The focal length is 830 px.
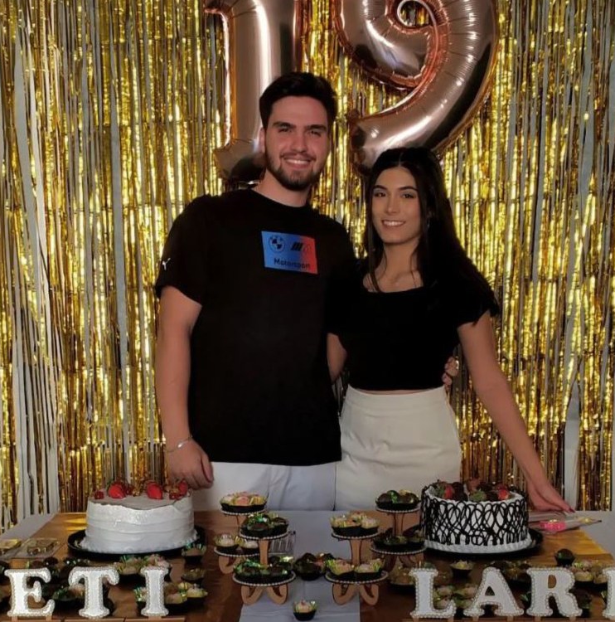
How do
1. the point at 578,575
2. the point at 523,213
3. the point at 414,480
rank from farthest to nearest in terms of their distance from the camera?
the point at 523,213 > the point at 414,480 > the point at 578,575

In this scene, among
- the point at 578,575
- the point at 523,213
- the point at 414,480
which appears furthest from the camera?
the point at 523,213

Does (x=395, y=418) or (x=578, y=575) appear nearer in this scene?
(x=578, y=575)

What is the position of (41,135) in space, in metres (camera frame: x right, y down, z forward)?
(-0.72, -0.48, 2.31)

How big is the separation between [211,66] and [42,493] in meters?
1.28

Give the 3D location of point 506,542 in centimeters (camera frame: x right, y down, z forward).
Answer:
(31, 36, 127)

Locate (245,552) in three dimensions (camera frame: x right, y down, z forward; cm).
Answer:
(-9, 34, 119)

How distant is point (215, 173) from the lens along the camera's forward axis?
230cm

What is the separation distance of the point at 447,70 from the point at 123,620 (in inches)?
60.4

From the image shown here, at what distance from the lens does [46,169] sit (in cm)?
232

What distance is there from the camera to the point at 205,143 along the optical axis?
230 centimetres

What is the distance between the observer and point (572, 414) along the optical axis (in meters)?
2.31

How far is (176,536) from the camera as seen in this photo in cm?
134

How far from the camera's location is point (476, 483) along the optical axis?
135 centimetres

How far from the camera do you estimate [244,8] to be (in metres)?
2.13

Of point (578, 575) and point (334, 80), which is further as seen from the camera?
point (334, 80)

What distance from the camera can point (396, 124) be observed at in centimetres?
209

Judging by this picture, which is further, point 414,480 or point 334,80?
point 334,80

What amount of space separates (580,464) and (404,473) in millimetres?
705

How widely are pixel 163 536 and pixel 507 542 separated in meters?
0.54

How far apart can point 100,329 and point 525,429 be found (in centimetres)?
121

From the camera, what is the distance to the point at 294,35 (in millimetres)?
2128

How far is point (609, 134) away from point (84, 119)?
56.3 inches
